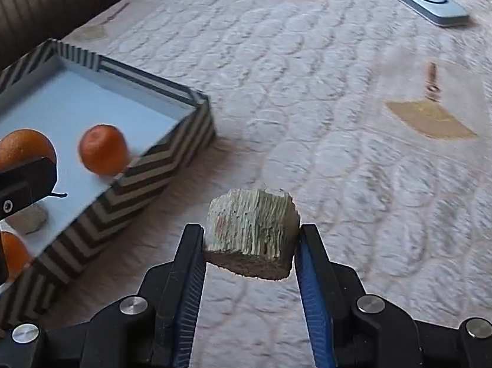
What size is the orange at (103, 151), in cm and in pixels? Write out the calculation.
Actual span ≈ 3.3 cm
Endpoints: (103, 124), (103, 175)
Span in the image = 175 − 124 = 51 px
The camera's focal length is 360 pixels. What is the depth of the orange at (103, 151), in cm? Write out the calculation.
Distance = focal length × actual span ÷ span in the image = 360 × 3.3 ÷ 51 = 23.3 cm
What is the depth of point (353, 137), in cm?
24.6
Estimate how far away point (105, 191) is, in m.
0.183
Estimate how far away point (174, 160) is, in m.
0.224
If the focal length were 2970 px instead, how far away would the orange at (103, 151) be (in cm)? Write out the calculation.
Distance = focal length × actual span ÷ span in the image = 2970 × 3.3 ÷ 51 = 192.2 cm
